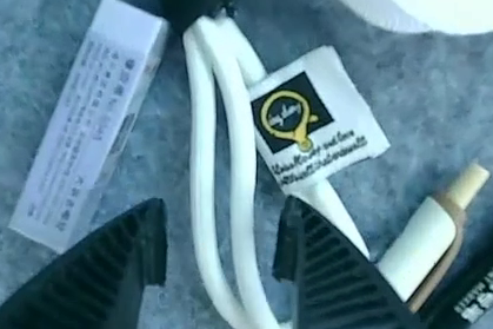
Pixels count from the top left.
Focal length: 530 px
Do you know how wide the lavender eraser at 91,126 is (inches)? 0.8in
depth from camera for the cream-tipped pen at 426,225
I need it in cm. 13.0cm
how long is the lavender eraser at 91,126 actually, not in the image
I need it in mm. 60mm
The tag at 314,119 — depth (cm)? 12.7cm
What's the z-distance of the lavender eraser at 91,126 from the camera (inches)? 4.8in
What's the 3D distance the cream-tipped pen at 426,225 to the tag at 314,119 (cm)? 3.8cm
